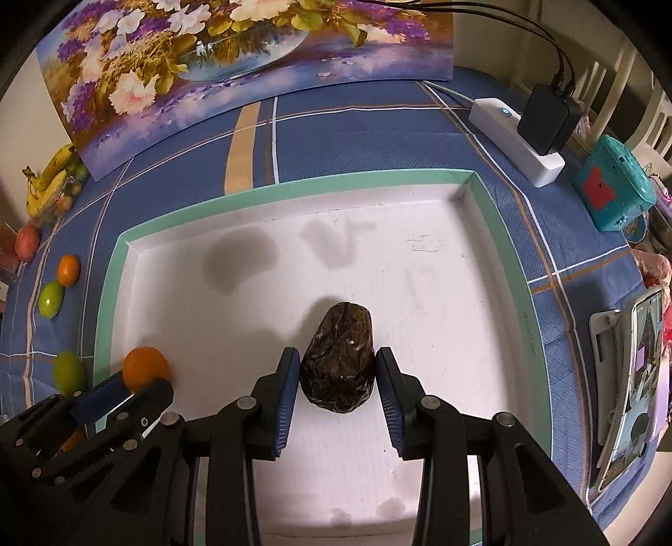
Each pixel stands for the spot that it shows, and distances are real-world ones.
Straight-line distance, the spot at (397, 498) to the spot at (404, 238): 165 millimeters.
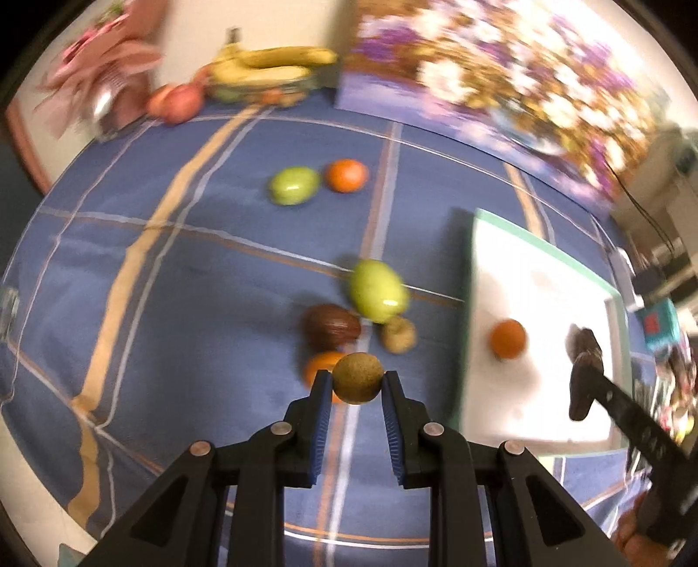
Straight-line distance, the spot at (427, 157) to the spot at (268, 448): 364 millimeters.
